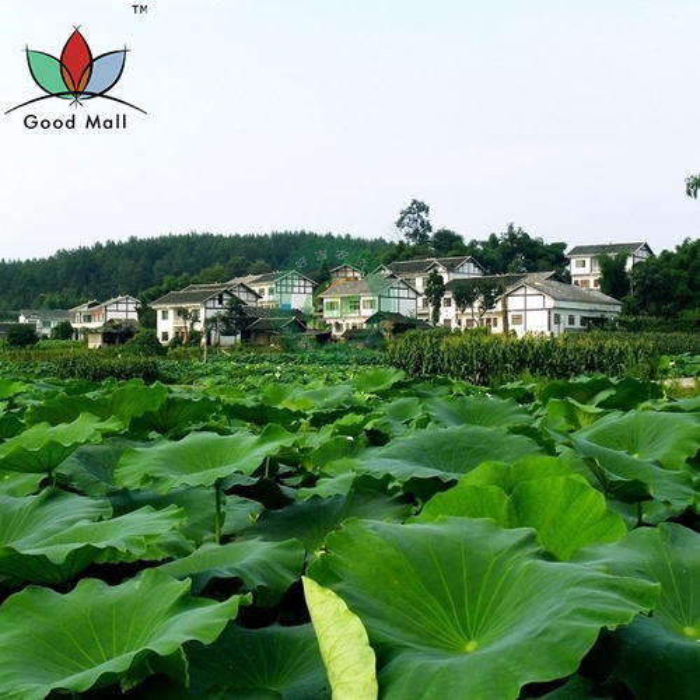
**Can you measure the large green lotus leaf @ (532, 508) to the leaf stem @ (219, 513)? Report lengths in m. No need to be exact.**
Looks like 0.8 metres.

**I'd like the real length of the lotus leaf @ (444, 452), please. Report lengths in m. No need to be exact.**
That's around 0.5 metres.

